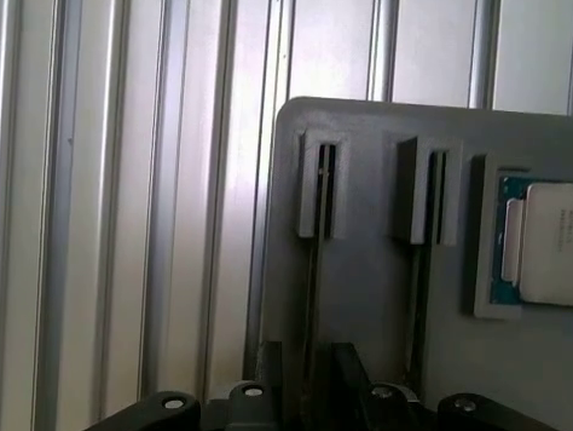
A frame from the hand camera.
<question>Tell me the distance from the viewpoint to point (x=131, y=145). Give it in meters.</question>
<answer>0.178m</answer>
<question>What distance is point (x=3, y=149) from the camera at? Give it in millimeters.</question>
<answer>175mm</answer>
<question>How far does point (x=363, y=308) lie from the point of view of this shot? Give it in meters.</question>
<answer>0.177m</answer>
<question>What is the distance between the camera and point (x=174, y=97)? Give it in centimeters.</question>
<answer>18.0cm</answer>
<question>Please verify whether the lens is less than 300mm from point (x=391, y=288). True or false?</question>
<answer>True</answer>
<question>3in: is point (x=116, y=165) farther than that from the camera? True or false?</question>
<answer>True</answer>
